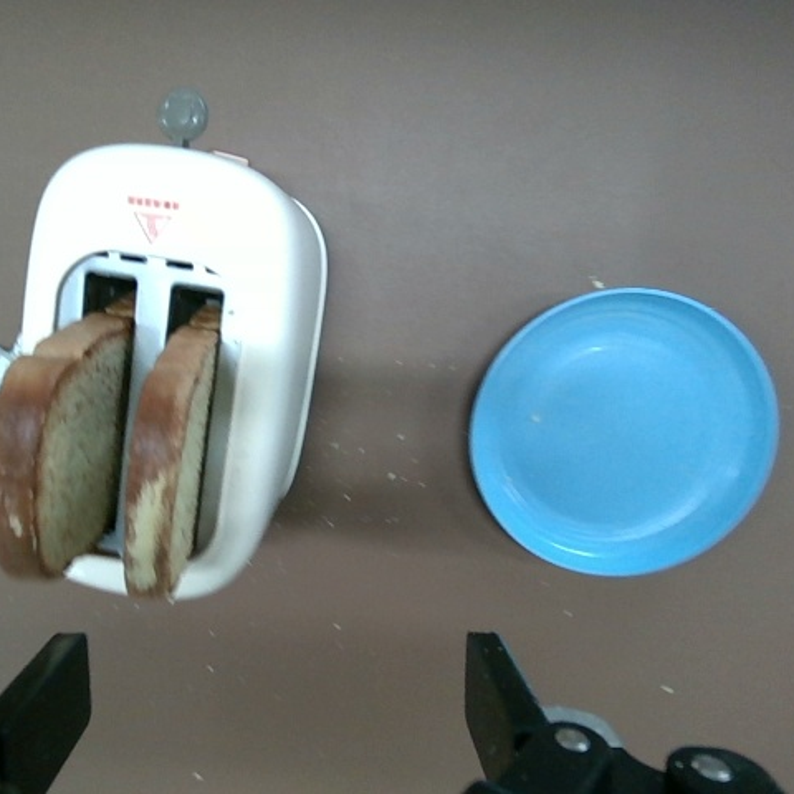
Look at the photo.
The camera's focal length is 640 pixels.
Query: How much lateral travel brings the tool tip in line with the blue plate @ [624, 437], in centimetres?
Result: Right: 22.2cm.
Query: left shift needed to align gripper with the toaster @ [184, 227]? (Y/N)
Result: Y.
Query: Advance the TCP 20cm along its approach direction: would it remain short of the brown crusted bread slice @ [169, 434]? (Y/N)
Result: N.
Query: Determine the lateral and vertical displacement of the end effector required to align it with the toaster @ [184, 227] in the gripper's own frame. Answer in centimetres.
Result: Left: 5.1cm; up: 13.0cm.
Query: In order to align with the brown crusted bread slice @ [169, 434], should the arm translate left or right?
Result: Left.
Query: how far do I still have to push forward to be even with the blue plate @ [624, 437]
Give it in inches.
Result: 11.2in.
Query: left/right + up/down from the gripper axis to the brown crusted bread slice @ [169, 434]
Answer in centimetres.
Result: Left: 4.4cm; up: 4.6cm.
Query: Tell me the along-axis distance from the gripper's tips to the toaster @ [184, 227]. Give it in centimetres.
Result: 13.3cm.
